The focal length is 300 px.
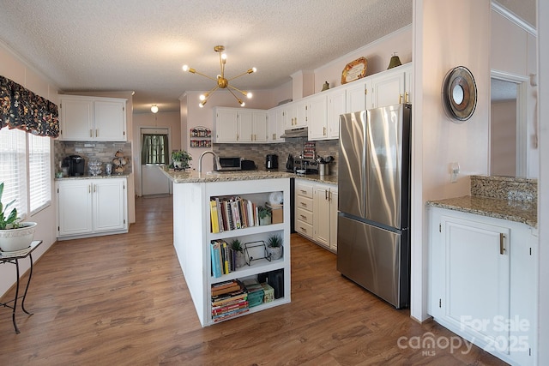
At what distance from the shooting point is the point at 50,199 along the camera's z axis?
4.23m

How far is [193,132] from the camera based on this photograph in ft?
18.5

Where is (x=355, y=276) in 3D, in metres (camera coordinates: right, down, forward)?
(0.79, 0.91, 2.88)

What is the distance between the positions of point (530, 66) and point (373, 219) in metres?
2.68

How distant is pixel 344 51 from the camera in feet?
12.7

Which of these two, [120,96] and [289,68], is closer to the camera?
[289,68]

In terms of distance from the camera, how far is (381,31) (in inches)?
127

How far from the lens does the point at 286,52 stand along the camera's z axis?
3748mm

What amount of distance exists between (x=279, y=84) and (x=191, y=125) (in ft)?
6.05

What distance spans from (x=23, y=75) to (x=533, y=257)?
4.83m

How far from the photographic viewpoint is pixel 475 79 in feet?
8.02

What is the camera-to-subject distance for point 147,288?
2898 mm

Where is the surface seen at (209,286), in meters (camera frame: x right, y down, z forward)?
(-0.50, 0.80, 2.28)

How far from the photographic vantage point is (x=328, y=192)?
378 centimetres

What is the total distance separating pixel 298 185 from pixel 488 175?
2.44 metres

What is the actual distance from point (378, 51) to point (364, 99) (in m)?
0.69

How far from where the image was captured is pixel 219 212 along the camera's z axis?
229 cm

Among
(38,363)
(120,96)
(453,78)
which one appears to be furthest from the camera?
(120,96)

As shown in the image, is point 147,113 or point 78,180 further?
point 147,113

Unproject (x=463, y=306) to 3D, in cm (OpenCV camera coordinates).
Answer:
(129, 84, 203)

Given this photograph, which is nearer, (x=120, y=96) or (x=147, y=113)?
(x=120, y=96)

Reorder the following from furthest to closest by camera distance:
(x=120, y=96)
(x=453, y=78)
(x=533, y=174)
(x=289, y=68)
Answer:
1. (x=120, y=96)
2. (x=289, y=68)
3. (x=533, y=174)
4. (x=453, y=78)

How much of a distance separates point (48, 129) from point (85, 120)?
3.36 feet
